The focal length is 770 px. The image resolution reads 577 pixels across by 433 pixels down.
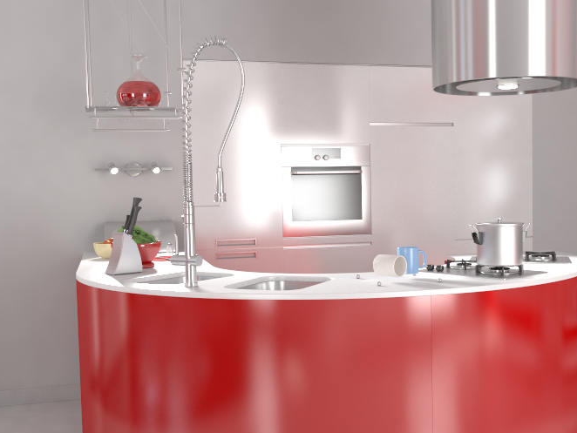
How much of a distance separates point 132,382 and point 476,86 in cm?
186

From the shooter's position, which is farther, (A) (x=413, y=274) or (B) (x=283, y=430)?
(A) (x=413, y=274)

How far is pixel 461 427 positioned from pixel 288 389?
63 centimetres

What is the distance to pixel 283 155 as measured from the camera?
4942 mm

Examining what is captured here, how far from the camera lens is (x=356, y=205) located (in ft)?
16.6

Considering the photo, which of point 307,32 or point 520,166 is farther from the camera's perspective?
point 520,166

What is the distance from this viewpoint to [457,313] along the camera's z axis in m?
2.64

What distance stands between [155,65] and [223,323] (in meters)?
2.50

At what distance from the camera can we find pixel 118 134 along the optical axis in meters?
4.72

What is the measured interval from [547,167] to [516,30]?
103 inches

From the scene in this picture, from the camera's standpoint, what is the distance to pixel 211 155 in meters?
4.84

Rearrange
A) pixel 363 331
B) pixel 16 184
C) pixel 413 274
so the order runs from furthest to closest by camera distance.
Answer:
1. pixel 16 184
2. pixel 413 274
3. pixel 363 331

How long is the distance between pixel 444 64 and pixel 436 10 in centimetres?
25

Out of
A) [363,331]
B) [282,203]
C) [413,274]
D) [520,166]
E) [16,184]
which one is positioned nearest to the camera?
[363,331]

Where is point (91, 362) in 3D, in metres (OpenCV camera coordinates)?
(-0.80, 0.60, 3.18)

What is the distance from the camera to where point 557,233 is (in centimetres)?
540

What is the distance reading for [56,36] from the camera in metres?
4.62

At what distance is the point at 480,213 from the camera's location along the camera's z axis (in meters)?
5.26

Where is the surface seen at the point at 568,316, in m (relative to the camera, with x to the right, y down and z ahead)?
(1.10, 0.39, 2.97)

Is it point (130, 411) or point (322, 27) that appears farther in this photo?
point (322, 27)

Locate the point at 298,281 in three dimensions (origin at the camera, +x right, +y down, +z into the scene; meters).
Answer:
(0.04, 0.26, 3.12)

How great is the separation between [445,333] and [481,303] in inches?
6.8

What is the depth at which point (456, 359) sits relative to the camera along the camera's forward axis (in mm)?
2647
